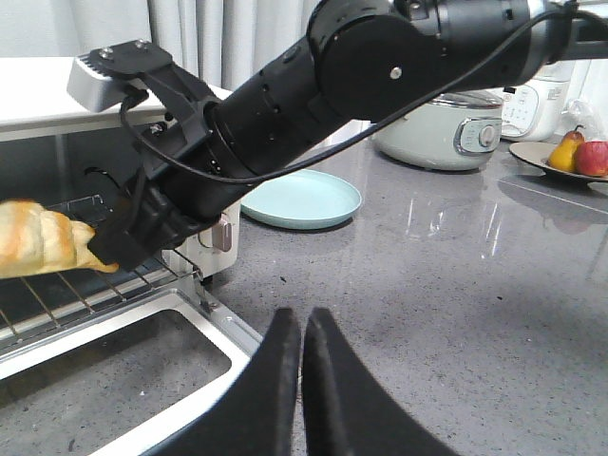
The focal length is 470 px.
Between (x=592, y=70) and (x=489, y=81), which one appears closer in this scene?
(x=489, y=81)

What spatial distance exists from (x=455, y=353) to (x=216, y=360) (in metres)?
0.215

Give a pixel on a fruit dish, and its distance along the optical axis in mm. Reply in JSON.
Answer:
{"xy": [535, 152], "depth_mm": 970}

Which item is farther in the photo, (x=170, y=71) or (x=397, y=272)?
(x=397, y=272)

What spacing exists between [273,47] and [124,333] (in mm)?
595

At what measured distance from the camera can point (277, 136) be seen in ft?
0.854

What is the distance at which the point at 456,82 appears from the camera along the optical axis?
240 mm

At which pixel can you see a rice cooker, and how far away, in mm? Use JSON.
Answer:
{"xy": [442, 128], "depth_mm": 832}

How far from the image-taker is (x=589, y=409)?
0.382 meters

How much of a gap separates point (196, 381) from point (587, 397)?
324 millimetres

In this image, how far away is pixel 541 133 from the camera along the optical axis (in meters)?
1.131

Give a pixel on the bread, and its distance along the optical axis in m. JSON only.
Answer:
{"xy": [38, 237], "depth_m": 0.299}

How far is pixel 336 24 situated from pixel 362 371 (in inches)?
7.52

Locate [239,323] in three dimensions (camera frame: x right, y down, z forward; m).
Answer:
(-0.053, 0.093, 0.383)

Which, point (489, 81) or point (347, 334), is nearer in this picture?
point (489, 81)

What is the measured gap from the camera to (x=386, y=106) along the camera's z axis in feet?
0.802

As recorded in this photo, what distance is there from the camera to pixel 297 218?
0.605 m

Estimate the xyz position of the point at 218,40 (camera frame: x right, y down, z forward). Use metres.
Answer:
(-0.138, -0.270, 0.753)

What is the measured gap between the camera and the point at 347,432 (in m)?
0.065

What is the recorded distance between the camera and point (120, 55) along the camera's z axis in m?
0.264
